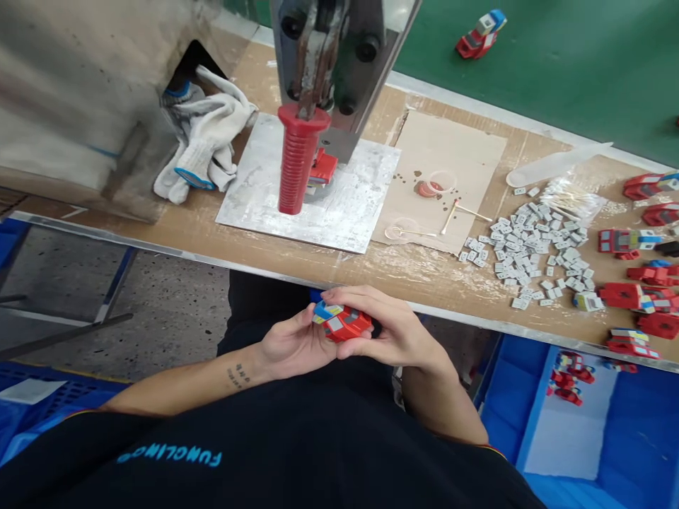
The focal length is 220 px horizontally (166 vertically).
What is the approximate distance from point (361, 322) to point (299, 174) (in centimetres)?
16.8

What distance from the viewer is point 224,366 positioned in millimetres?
244

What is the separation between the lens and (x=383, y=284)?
0.32 meters

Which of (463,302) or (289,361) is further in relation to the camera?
(463,302)

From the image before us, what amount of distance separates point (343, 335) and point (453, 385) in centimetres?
16.0

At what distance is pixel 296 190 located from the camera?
14.6cm

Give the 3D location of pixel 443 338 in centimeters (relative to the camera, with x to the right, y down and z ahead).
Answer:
(54.0, 58.5, 119.1)

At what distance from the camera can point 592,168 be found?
0.39 metres

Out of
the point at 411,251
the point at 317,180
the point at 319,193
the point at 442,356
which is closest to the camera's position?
the point at 317,180

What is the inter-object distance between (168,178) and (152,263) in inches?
37.40

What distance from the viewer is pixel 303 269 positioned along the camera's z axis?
29.7 cm

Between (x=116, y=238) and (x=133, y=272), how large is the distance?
914mm

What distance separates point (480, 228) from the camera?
1.130 ft

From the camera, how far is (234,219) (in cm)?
27.2

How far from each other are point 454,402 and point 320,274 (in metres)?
0.25

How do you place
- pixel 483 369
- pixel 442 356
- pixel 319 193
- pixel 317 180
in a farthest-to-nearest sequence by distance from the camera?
pixel 483 369 → pixel 319 193 → pixel 442 356 → pixel 317 180

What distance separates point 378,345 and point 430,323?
42.85 inches

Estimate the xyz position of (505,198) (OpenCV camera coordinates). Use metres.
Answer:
(0.252, -0.112, 0.355)

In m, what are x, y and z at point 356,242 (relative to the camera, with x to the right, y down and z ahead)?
(0.022, -0.021, 0.295)

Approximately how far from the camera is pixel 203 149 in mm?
223

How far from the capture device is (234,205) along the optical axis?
27.4 cm

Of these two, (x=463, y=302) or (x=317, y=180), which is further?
(x=463, y=302)
